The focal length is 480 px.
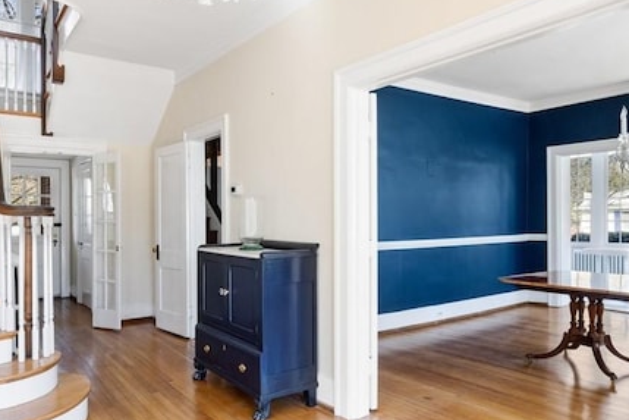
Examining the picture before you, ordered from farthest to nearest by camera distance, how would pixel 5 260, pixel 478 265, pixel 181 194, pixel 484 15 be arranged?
pixel 478 265 > pixel 181 194 > pixel 5 260 > pixel 484 15

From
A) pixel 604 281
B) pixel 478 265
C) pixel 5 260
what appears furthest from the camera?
pixel 478 265

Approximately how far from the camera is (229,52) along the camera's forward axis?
4440 mm

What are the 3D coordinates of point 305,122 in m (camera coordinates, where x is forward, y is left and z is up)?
(3.48, 0.07, 0.62)

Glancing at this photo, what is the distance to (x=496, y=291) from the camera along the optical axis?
6870mm

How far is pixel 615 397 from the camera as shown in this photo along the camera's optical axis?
135 inches

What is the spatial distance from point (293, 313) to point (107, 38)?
315 centimetres

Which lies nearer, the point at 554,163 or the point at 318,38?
the point at 318,38

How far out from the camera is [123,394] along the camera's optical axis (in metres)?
3.36

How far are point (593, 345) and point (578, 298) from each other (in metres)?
0.40

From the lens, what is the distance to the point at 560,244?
710 centimetres

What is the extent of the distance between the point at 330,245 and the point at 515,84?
4.38 m

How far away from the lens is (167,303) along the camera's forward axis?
5355 mm

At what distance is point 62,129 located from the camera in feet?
18.2

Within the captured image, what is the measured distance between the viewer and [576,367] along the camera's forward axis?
4130mm

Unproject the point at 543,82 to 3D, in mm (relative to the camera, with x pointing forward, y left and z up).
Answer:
(6346, -2871, 1578)

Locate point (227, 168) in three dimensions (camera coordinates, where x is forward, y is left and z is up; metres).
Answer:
(4.37, 0.80, 0.37)

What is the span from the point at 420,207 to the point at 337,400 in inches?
132

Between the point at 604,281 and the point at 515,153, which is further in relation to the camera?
the point at 515,153

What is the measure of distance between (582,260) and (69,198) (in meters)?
8.43

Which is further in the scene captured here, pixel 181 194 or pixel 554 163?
pixel 554 163

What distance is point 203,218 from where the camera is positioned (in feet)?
16.8

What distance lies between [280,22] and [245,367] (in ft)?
8.47
